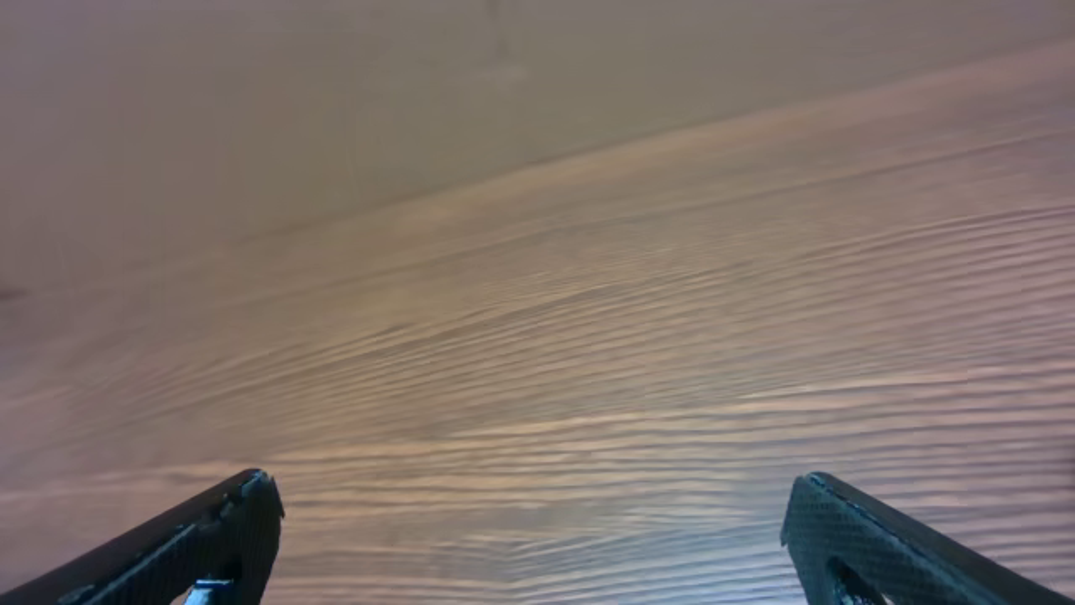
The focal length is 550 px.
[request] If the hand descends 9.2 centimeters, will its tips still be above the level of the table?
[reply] yes
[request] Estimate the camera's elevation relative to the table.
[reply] The camera is at 24.2 centimeters.
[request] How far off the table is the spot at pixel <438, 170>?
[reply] It's 2.4 centimeters up.
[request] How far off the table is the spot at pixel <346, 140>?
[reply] It's 8.6 centimeters up.
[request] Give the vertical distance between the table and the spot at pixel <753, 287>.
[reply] It's 0.0 centimeters up.
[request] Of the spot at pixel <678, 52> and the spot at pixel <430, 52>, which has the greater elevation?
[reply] It's the spot at pixel <430, 52>.
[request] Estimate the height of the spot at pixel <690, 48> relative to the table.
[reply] It's 7.9 centimeters up.
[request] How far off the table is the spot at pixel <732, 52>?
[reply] Its height is 6.4 centimeters.
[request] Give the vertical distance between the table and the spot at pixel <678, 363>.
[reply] It's 0.0 centimeters up.
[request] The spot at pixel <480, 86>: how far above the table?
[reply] Its height is 10.0 centimeters.
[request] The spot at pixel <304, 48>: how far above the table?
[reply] It's 18.7 centimeters up.
